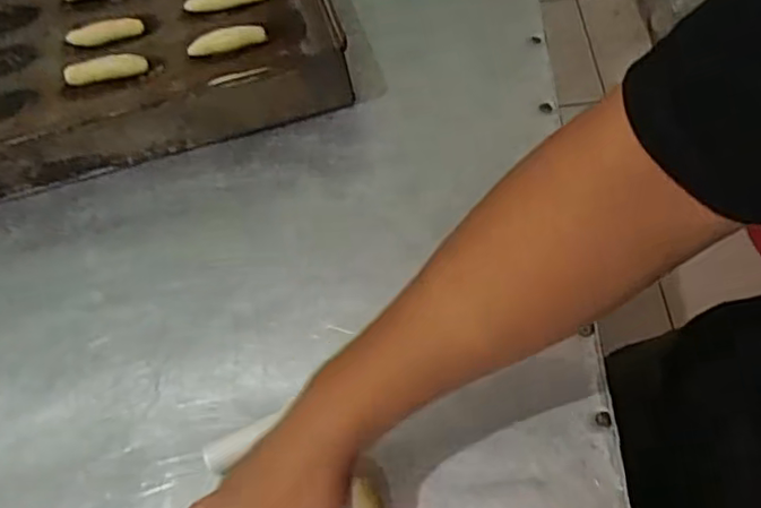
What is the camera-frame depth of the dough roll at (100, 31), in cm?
62.3
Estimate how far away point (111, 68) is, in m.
0.59
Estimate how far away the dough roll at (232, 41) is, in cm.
61.4
